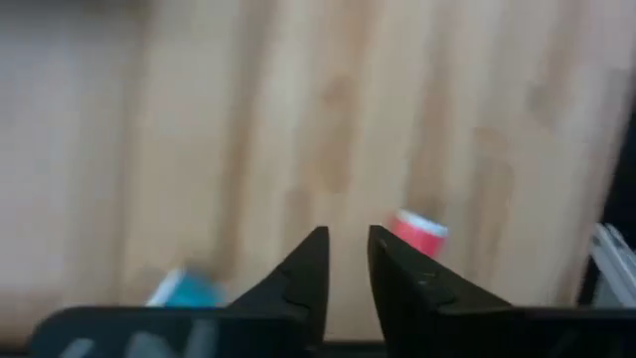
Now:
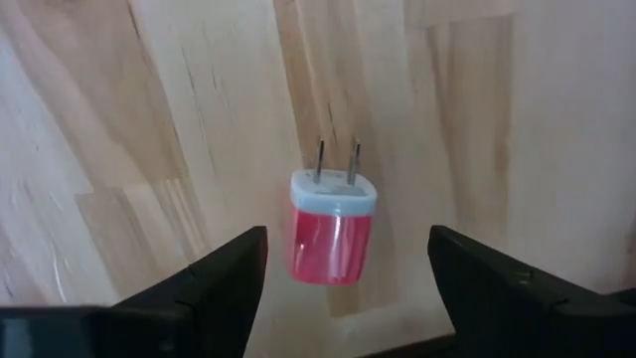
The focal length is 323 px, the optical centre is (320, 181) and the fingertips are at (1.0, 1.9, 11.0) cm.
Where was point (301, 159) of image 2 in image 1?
[403, 203]
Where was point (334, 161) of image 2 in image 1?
[416, 207]
